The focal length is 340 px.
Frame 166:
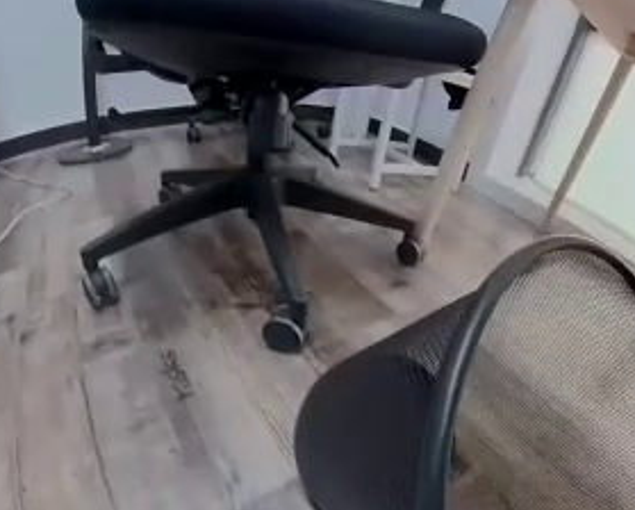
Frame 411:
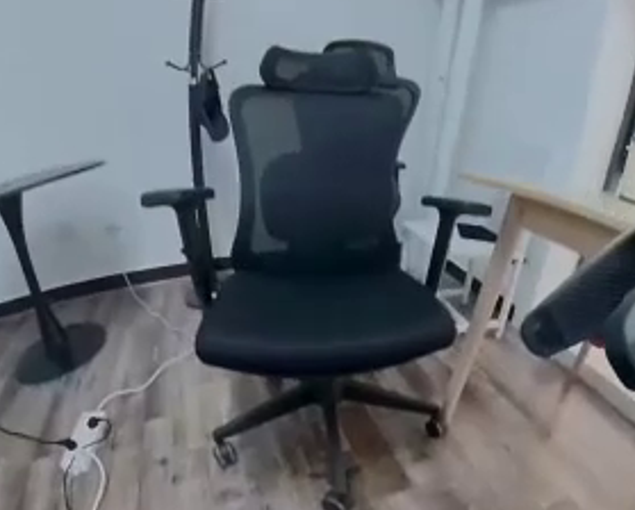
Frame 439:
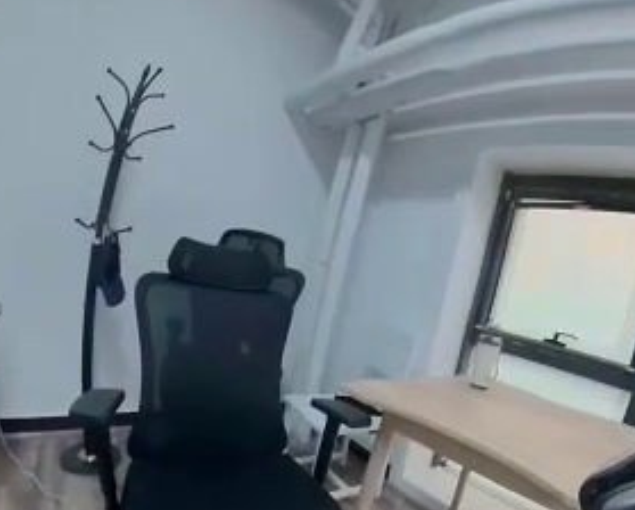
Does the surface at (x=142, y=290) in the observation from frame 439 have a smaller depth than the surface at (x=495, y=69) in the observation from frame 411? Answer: yes
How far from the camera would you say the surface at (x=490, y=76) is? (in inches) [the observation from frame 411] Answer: 61.8 inches
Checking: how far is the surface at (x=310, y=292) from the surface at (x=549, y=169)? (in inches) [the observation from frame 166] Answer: 55.7 inches
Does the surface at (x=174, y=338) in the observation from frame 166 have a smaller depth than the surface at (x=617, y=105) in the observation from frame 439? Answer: yes
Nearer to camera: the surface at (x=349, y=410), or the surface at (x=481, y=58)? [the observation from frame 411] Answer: the surface at (x=349, y=410)
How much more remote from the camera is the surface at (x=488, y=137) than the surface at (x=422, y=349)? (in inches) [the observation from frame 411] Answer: 38.3 inches
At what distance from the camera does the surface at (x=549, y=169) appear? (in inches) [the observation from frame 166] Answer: 56.3 inches
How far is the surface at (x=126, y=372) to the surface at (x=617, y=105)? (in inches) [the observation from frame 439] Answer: 98.5 inches
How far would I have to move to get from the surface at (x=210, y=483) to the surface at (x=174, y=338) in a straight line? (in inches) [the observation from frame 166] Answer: 10.1 inches
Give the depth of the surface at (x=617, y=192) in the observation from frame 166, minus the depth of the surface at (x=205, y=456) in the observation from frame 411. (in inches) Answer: 9.7 inches
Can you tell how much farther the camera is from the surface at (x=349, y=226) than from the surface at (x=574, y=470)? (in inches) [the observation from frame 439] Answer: 61.4 inches
